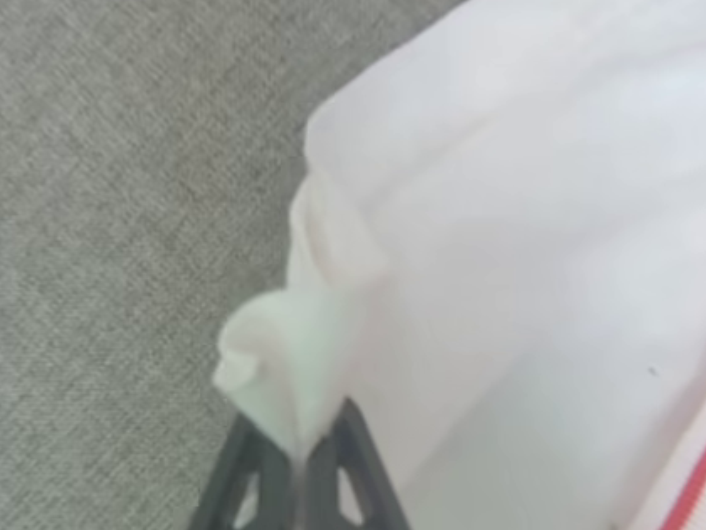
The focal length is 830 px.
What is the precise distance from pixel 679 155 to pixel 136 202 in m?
0.101

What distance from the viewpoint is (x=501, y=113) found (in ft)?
0.521

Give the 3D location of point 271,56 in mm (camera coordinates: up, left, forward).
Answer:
(38, 15, 157)

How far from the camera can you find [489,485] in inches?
5.95

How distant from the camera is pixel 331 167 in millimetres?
152

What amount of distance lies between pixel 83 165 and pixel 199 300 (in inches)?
1.35

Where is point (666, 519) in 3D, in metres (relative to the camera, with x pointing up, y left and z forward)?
(-0.046, -0.057, 0.145)

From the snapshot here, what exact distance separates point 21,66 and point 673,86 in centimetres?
12.3

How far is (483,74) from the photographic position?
15.8 centimetres

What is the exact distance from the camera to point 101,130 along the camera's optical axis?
0.157 meters

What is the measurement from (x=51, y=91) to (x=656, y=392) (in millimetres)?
127

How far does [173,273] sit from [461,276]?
5.4cm

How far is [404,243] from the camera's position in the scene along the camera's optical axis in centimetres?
15.4

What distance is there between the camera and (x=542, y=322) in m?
0.155

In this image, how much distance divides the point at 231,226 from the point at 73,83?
0.042 metres

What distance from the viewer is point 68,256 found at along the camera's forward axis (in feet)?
0.507

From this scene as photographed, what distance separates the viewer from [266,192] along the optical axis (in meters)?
0.153

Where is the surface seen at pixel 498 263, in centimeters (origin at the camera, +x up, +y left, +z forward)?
(0.0, -2.7, 15.6)
